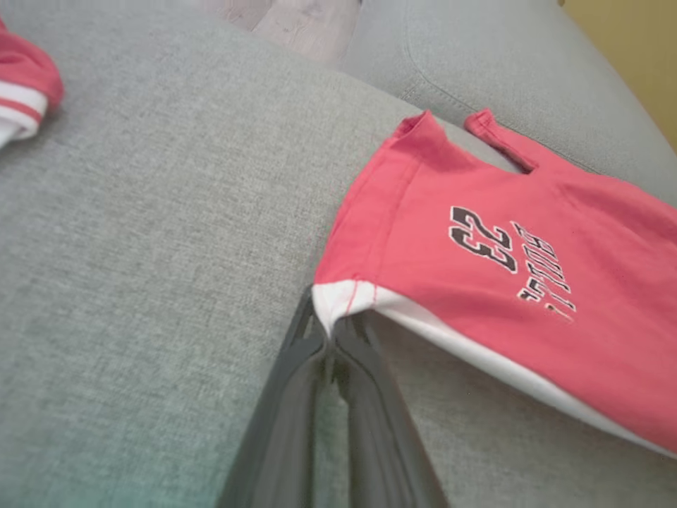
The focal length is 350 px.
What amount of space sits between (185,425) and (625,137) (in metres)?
0.613

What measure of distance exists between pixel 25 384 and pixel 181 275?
4.5 cm

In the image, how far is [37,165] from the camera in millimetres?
105

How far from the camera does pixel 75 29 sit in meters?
0.153

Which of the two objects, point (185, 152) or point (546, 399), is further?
point (185, 152)

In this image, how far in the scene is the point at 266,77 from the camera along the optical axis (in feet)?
0.612

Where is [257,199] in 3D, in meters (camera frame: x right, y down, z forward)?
(-0.031, -0.021, 0.130)

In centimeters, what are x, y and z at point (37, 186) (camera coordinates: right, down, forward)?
(-9.2, -2.1, 10.1)

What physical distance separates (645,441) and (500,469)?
2.06 inches

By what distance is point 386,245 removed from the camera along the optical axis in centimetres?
12.4

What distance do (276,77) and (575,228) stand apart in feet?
0.624

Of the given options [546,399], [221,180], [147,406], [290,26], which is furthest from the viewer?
[290,26]

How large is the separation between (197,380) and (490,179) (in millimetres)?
184

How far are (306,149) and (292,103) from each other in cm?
3.8

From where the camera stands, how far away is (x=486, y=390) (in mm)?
117

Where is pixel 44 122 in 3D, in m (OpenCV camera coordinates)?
(-0.103, -0.046, 0.115)

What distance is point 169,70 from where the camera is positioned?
0.159 m

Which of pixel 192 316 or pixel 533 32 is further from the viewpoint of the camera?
pixel 533 32

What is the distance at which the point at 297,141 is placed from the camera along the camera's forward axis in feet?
0.529

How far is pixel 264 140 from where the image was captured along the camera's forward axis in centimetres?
15.3

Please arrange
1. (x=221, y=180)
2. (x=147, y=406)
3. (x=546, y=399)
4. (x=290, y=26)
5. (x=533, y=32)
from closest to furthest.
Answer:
(x=147, y=406), (x=546, y=399), (x=221, y=180), (x=533, y=32), (x=290, y=26)

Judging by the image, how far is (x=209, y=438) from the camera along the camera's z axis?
8.1cm
